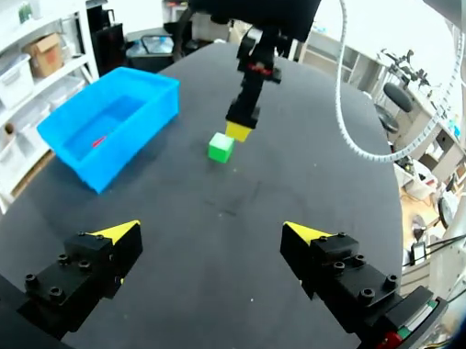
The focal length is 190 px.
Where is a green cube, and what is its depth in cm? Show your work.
Position in the image: (220, 144)
Edge pixels: (210, 143), (231, 152)
Size in pixels = √((231 - 210)² + (152 - 143)²) = 23 px
Real size ≈ 3.4 cm
Distance = focal length · real size / size in pixels = 190 · 3.4 / 23 = 28.1 cm
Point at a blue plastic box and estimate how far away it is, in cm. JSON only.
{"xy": [96, 132], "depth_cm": 32.4}
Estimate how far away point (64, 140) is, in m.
0.296
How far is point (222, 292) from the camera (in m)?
0.176
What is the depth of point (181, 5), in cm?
202.3
